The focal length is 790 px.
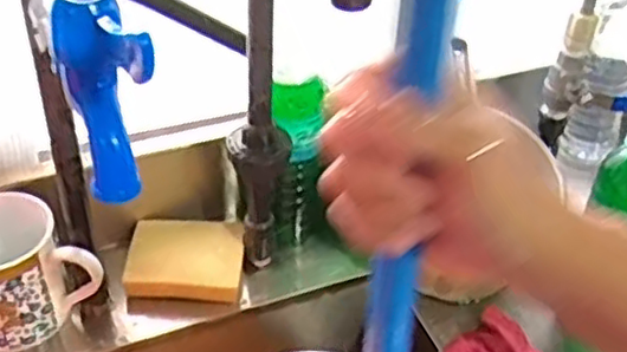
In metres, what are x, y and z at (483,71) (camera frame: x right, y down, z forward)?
(0.172, -0.106, 0.797)

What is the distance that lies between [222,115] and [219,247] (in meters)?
0.174

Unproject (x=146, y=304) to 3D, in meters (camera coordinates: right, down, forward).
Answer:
(-0.146, 0.112, 0.696)

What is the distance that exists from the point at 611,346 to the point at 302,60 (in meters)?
0.411

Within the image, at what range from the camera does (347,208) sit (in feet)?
1.074

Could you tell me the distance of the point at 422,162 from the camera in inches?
11.51

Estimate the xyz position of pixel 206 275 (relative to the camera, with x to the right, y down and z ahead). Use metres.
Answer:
(-0.093, 0.087, 0.694)

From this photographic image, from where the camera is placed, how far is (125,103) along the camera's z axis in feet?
2.729

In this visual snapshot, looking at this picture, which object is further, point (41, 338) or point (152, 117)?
point (152, 117)

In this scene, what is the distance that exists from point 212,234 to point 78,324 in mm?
141

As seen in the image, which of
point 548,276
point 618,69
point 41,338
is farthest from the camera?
point 618,69

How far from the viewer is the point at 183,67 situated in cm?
82.7

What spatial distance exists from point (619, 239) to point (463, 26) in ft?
1.737

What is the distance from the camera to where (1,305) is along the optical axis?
61.8cm

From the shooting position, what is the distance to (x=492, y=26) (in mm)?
780

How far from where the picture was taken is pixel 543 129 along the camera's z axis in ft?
2.529

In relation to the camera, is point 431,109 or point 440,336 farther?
point 440,336

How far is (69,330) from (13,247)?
0.088m

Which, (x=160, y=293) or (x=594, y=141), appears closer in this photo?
(x=160, y=293)

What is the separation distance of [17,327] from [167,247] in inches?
5.52

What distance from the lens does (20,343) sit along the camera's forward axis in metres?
0.648

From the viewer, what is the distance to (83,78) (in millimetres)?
324

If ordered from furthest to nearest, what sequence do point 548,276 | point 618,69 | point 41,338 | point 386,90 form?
1. point 618,69
2. point 41,338
3. point 548,276
4. point 386,90
